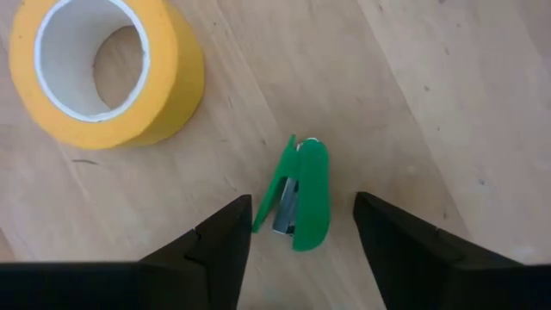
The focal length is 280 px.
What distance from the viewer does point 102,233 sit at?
115 millimetres

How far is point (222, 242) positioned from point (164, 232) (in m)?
0.055

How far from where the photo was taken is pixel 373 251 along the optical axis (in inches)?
3.57

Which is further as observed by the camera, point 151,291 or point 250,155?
point 250,155

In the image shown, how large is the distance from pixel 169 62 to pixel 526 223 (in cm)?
12.8

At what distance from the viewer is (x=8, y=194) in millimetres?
119

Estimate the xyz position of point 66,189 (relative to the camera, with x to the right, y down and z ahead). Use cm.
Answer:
(-8.7, 1.4, 11.5)

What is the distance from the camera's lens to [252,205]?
10.5cm

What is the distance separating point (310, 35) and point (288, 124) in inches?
1.23

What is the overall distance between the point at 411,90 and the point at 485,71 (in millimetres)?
24

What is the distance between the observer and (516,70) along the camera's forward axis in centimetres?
8.9

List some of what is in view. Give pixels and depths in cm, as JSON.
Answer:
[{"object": "small green stapler", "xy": [300, 197], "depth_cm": 8.9}, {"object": "yellow tape roll", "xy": [103, 70], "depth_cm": 10.6}]

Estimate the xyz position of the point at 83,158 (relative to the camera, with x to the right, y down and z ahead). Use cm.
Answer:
(-7.9, 0.1, 11.2)

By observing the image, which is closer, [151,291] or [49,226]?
[151,291]

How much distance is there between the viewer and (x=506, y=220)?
0.312 ft

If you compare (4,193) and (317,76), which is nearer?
(317,76)

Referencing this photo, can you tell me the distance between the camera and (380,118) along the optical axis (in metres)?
0.096

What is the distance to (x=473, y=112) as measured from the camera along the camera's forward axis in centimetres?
9.2
